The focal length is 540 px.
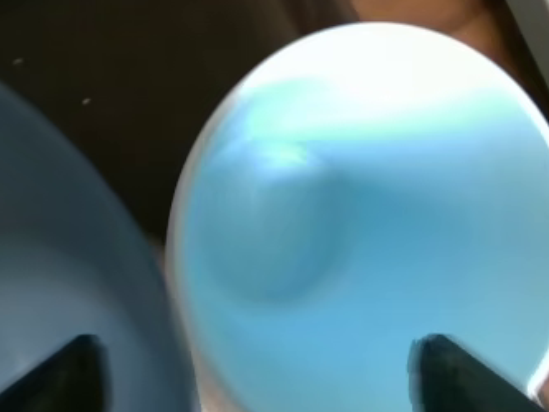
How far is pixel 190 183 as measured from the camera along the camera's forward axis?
8.2 cm

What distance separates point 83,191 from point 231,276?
6.0 cm

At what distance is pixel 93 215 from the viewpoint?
0.384ft

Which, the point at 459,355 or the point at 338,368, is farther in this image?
the point at 338,368

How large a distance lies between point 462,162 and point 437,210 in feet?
0.048

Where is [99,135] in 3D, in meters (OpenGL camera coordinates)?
(-0.053, 0.021, -0.160)

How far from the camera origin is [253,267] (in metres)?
0.164

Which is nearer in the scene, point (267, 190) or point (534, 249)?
point (534, 249)

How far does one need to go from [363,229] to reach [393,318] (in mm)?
30

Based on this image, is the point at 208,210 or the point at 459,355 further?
the point at 208,210

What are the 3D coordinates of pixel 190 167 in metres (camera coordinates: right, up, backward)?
(-0.013, 0.006, -0.082)

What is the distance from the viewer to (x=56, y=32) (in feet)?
0.513

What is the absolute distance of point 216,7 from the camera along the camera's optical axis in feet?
0.556

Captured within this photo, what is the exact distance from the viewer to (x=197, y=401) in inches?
4.57

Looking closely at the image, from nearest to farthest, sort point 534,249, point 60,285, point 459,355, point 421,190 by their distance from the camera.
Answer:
point 459,355
point 534,249
point 421,190
point 60,285

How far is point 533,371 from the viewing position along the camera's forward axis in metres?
0.097

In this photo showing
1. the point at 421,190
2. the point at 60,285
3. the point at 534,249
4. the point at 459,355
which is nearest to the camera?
the point at 459,355

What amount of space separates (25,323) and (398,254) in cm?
10.6

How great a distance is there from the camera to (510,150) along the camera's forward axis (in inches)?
4.10

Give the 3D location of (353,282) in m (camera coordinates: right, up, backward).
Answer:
(0.022, -0.021, -0.151)

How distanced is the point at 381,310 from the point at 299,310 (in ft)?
0.103

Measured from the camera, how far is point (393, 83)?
0.352 feet

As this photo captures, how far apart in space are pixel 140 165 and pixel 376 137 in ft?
0.241
